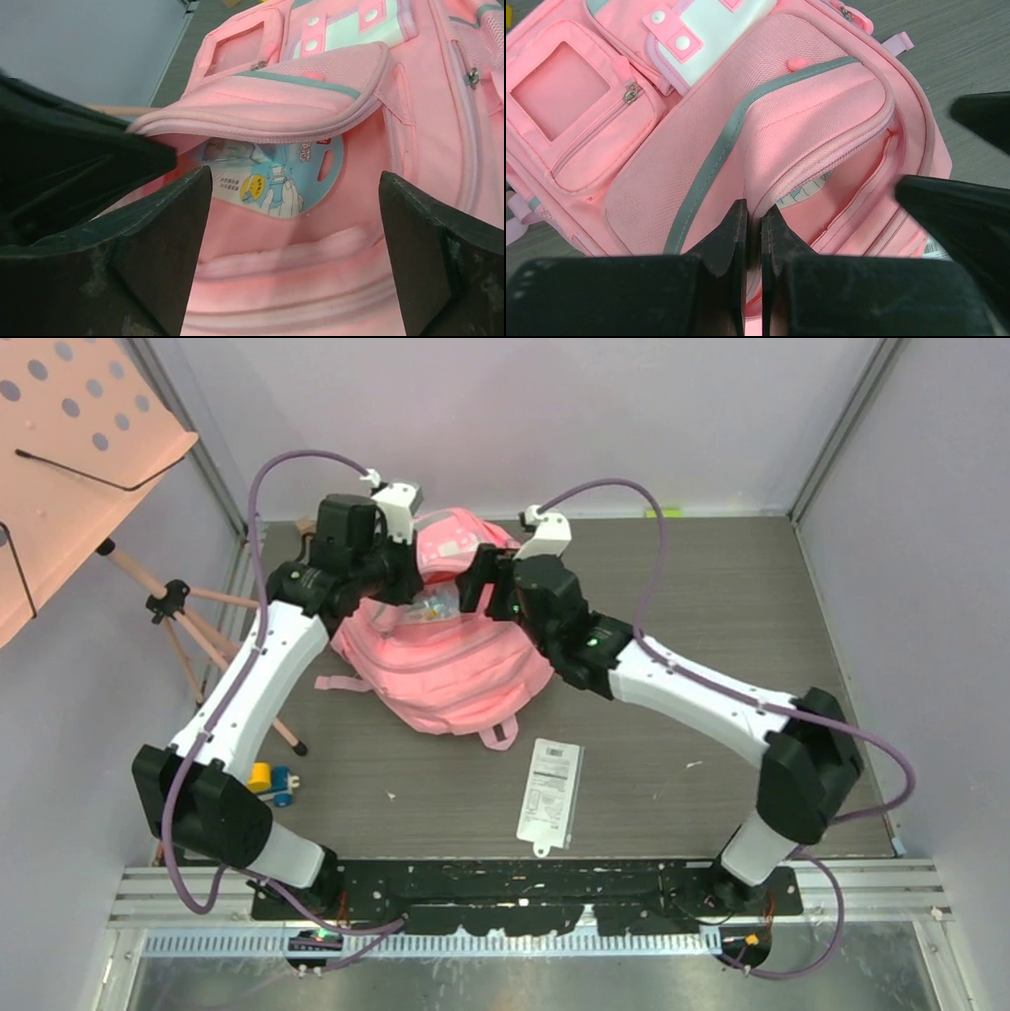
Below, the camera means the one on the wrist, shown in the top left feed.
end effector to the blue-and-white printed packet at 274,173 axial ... 0.057 m
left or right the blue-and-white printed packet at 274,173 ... left
